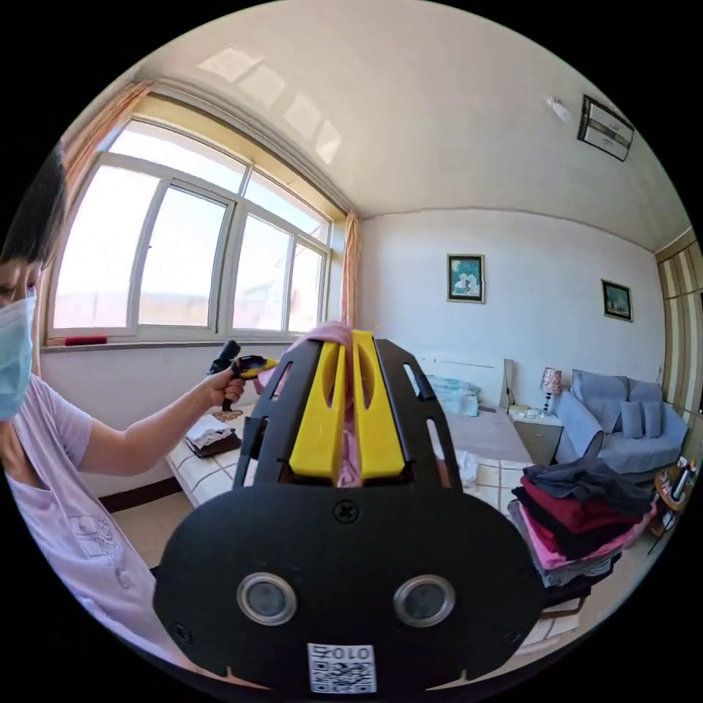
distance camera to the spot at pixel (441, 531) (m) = 0.04
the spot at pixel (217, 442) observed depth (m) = 0.85
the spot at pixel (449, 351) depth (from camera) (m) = 2.25
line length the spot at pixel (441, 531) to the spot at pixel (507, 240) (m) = 2.94
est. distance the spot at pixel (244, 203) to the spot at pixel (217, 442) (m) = 2.00
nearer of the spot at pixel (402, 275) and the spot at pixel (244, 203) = spot at pixel (244, 203)
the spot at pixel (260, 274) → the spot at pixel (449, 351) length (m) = 2.21
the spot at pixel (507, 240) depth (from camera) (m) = 1.80
